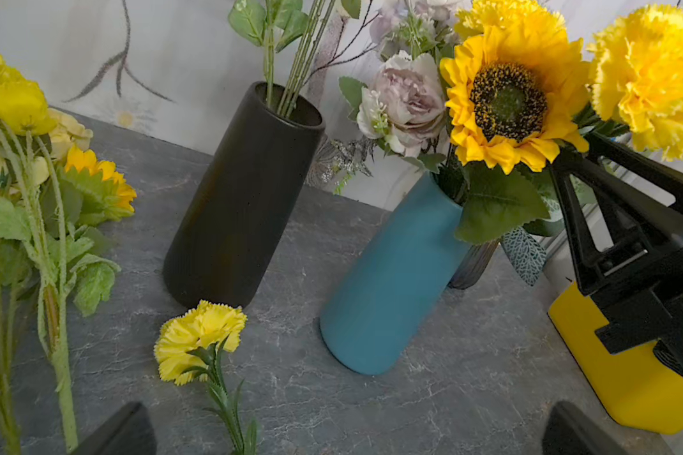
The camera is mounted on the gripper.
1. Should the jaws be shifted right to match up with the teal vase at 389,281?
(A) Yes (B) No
A
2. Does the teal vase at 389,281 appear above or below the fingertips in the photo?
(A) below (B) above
B
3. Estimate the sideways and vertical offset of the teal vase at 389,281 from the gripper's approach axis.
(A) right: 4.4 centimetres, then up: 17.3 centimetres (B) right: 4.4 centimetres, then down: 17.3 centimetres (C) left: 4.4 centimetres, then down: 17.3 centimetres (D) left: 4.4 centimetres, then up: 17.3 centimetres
B
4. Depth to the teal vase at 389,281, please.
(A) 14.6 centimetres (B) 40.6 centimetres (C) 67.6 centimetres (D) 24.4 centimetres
B
